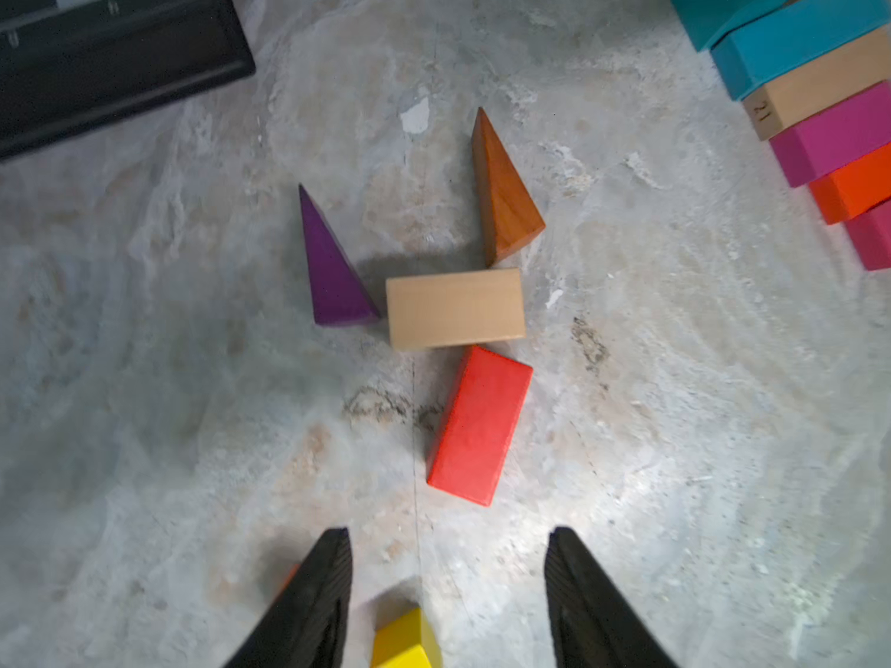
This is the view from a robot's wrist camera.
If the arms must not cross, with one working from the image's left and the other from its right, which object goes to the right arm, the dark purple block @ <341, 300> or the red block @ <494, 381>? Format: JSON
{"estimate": "the red block"}
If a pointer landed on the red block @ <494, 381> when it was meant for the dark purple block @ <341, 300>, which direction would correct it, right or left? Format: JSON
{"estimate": "left"}
